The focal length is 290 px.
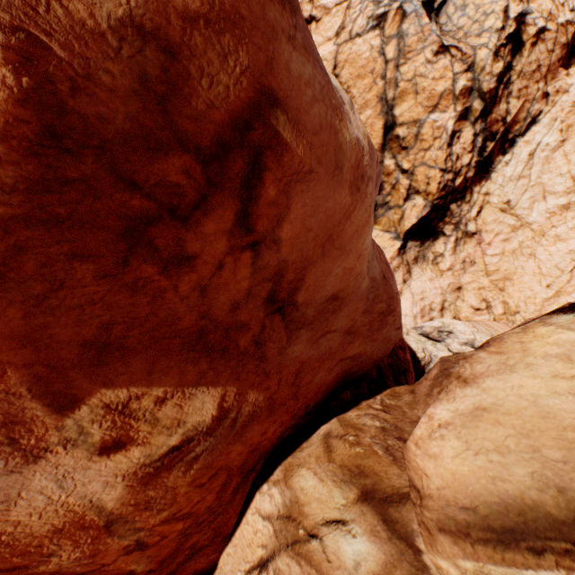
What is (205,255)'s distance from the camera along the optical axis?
3289 millimetres

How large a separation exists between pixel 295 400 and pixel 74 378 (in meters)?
3.94

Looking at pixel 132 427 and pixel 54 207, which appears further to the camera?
pixel 132 427

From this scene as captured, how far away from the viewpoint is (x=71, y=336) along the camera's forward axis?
306cm

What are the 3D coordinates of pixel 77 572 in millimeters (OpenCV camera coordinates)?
(-3053, 4151, 4184)

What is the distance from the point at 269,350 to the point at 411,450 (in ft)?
8.01

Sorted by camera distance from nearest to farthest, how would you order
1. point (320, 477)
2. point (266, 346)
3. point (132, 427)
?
point (132, 427) → point (266, 346) → point (320, 477)

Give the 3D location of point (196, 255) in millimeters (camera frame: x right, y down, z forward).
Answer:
(-1022, -357, 3221)

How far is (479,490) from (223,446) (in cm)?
362

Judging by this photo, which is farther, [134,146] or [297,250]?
[297,250]

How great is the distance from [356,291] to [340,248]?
5.50 ft

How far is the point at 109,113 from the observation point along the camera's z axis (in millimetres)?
2160

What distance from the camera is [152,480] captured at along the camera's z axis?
13.5 ft

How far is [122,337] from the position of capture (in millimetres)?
3410

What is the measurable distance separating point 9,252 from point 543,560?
5.07 metres

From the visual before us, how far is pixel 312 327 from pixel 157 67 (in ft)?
14.5

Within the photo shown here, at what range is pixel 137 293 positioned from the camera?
3105 mm

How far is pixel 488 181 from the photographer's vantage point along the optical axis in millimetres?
21750

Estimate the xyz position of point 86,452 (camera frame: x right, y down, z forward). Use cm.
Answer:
(-247, 203, 354)

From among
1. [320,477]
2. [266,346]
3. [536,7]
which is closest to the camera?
[266,346]

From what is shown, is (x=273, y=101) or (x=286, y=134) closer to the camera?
(x=273, y=101)

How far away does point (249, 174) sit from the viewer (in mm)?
3055

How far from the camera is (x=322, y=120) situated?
141 inches
